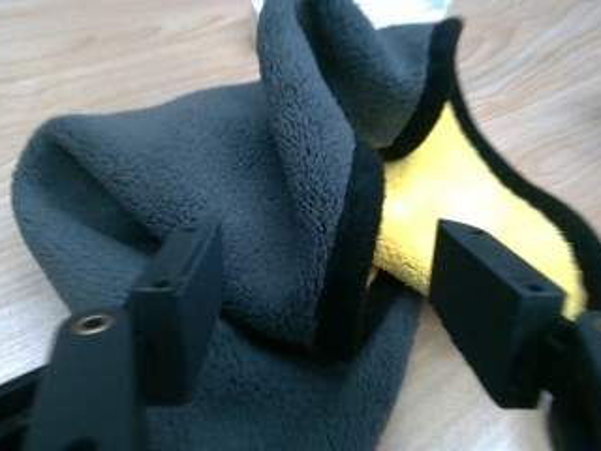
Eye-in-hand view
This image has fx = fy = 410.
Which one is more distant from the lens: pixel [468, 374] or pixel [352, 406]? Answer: pixel [468, 374]
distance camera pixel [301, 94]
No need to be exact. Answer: about 11 cm
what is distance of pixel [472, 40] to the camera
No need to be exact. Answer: about 33 cm
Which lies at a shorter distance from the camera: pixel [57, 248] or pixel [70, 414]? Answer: pixel [70, 414]
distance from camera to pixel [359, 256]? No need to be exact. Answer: about 11 cm
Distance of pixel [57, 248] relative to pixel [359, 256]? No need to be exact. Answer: about 9 cm
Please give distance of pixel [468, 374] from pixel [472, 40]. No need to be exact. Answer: about 28 cm
